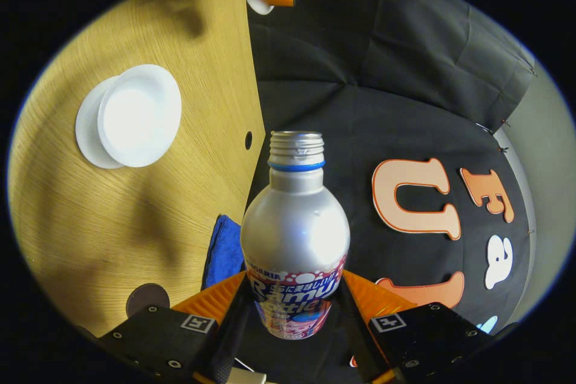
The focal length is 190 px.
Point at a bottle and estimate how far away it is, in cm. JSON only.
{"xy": [294, 223], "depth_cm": 8.4}
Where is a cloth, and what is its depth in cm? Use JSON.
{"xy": [224, 253], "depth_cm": 40.8}
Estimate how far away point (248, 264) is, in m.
0.097
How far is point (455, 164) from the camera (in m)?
0.552
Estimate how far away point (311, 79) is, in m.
0.622
